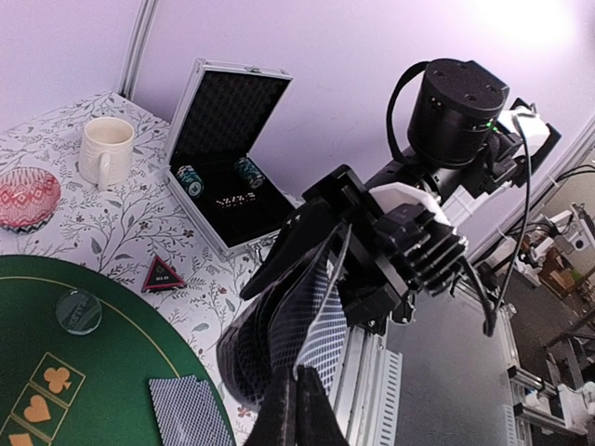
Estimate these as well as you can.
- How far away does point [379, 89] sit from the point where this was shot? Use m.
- 0.604 meters.
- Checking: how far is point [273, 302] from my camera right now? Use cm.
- 13.4 centimeters.
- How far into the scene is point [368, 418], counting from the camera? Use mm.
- 395 millimeters.
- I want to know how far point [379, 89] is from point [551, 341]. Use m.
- 3.582 meters.
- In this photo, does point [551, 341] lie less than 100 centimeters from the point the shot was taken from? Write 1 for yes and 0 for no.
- 0
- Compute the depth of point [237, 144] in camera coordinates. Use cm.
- 65.1 centimeters.
